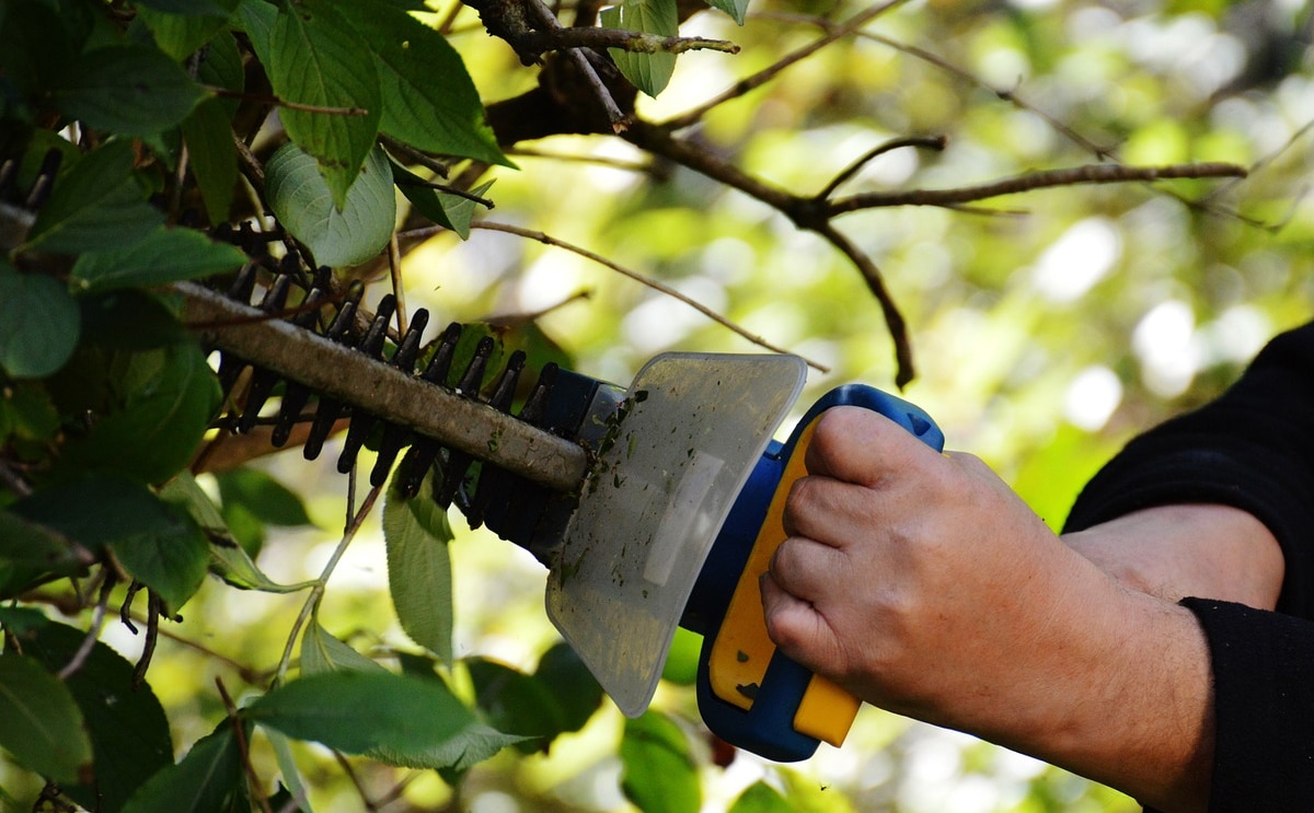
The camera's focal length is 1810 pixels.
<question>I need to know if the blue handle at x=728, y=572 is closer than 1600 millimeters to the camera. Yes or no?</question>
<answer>yes</answer>
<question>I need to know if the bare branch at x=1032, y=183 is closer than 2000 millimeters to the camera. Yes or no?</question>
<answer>yes</answer>
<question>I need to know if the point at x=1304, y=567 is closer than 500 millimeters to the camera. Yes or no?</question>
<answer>no</answer>
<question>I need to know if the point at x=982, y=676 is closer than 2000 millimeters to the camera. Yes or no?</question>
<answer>yes</answer>
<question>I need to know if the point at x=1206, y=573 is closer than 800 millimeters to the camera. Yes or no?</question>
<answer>no</answer>
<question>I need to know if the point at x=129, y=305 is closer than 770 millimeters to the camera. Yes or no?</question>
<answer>yes</answer>
